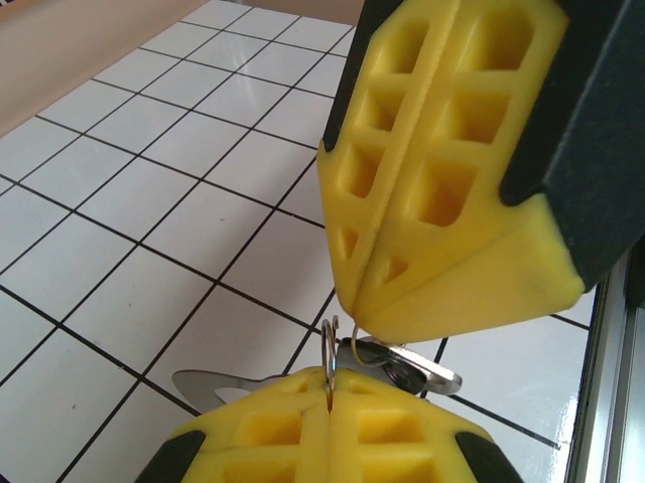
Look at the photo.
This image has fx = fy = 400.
Query: The spot at pixel (x=296, y=207) is less than 300 millimeters from camera, true?
Result: no
Query: How far is the spot at pixel (x=14, y=195) from where the picture was taken? In mm, please.
Result: 452 millimeters
Query: Depth estimate for the spot at pixel (x=465, y=127), please. In mm, please.
Result: 67 millimeters
Query: How far away from the viewer does the spot at pixel (x=144, y=164) sit? In mm, please.
Result: 470 millimeters
Query: Quick sanity check: the spot at pixel (x=134, y=171) more than 1100 millimeters out from the camera?
Result: no
